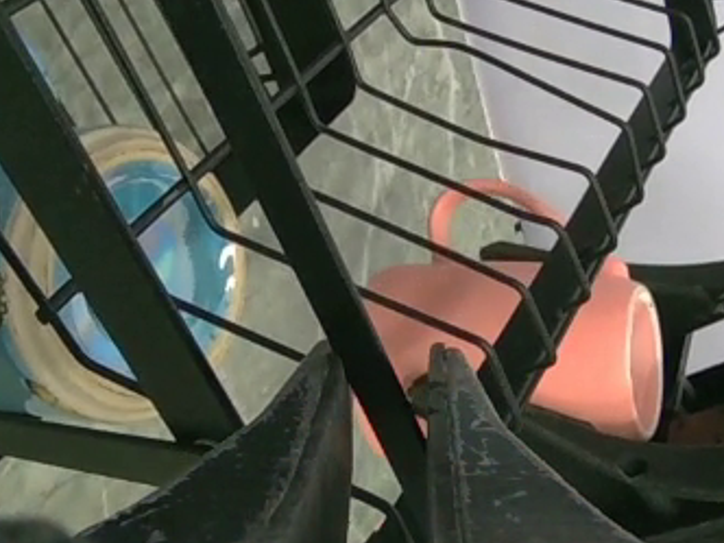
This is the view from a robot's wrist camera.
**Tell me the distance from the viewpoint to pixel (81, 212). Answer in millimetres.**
Maybe 143 millimetres.

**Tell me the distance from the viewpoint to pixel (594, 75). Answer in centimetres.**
It's roughly 69.2 centimetres from the lens.

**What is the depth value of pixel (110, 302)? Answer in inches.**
Looks like 6.0 inches.

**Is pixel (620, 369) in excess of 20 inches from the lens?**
No.

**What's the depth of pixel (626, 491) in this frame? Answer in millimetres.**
Pixel (626, 491) sits about 300 millimetres away.

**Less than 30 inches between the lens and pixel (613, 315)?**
Yes.

